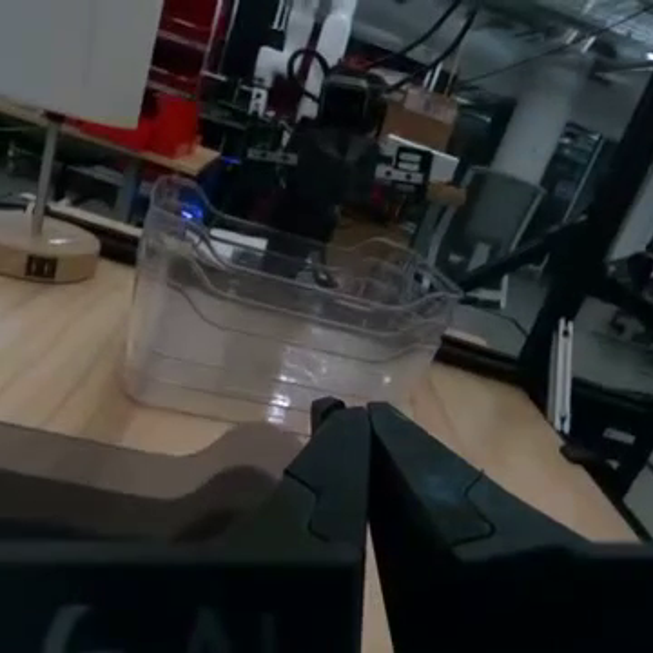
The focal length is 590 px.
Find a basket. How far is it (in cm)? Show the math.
Pixel: (282, 320)
Edge pixels: (136, 282), (425, 370)
Span in the image = √((425 - 136)² + (370 - 282)²) = 302 px
True span ≈ 23.3 cm
Depth = focal length × true span / span in the image = 590 × 23.3 / 302 = 45.5 cm
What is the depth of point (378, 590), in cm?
36.2
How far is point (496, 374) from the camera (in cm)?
79.4
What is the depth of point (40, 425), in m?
0.385
